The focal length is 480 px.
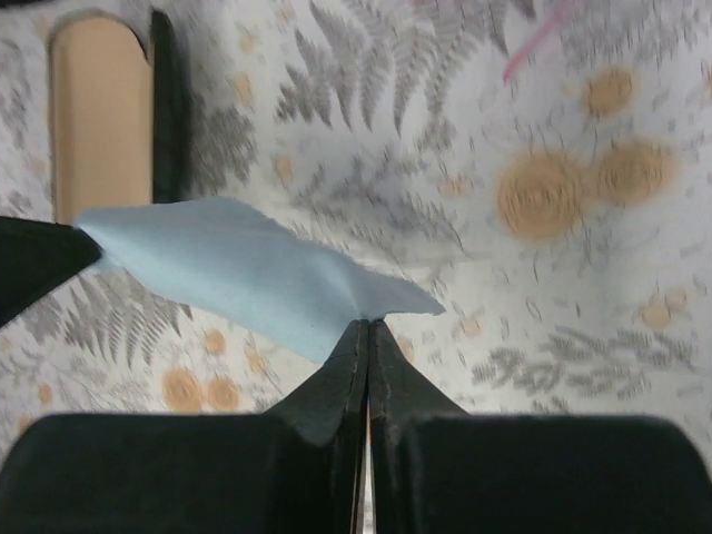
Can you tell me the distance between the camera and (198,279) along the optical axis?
0.175 m

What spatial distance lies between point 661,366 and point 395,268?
0.466 ft

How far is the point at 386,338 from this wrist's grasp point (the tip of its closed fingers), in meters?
0.024

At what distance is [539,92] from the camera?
231mm

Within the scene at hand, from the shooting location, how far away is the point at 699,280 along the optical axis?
0.211 meters

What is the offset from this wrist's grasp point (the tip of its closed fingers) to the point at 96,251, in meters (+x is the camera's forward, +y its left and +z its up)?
(0.035, 0.102, 0.026)

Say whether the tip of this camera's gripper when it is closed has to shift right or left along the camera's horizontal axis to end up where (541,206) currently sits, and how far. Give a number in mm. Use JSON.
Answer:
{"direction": "right", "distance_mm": 88}

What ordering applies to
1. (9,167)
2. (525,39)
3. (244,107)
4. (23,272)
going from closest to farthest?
1. (23,272)
2. (525,39)
3. (244,107)
4. (9,167)

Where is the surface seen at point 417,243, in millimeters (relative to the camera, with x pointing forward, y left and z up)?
(269, -35, 13)

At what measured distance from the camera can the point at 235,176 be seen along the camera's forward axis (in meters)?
0.318

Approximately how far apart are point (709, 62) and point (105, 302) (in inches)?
16.51

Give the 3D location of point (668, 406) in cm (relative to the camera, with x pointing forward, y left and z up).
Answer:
(22.3, -14.9, -6.7)

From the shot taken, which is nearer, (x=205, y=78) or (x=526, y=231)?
(x=526, y=231)

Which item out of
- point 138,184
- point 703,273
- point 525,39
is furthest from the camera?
point 138,184

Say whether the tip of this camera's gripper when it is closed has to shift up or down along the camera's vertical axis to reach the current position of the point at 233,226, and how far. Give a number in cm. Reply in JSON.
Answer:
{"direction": "up", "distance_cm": 3.6}

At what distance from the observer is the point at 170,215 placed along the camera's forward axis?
0.639 feet

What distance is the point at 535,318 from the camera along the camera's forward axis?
24.5 cm

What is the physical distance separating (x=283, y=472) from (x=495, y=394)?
246mm

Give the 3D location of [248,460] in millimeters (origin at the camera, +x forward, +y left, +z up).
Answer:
(32, 7, -13)

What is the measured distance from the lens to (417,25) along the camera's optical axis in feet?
0.830

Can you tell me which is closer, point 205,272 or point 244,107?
point 205,272

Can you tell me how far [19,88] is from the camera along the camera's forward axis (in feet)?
1.327

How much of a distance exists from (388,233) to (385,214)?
11mm

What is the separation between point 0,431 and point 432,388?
0.565 m

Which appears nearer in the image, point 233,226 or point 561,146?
point 233,226

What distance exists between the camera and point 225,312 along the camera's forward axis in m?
0.176

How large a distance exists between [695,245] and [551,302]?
2.68 inches
